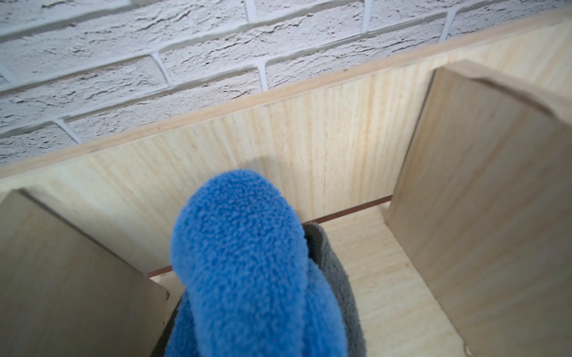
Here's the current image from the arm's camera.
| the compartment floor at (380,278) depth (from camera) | 13.3 cm. |
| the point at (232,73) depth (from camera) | 30.4 cm. |
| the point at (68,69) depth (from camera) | 25.8 cm. |
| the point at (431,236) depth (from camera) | 11.2 cm. |
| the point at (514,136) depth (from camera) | 6.6 cm. |
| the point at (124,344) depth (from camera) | 10.6 cm. |
